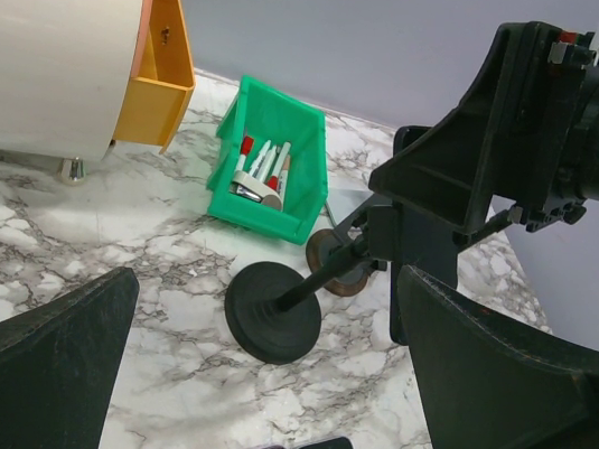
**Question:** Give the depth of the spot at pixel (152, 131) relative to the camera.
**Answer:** 354 millimeters

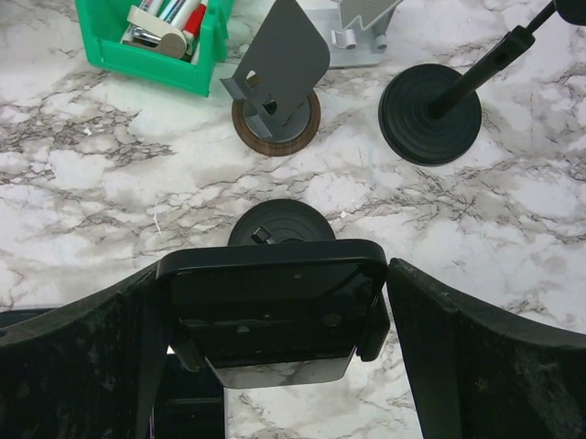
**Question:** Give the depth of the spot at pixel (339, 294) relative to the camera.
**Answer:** 119 millimeters

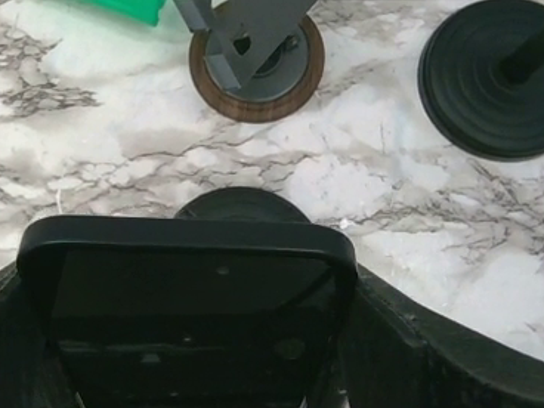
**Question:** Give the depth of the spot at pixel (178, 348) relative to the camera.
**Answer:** 152 millimeters

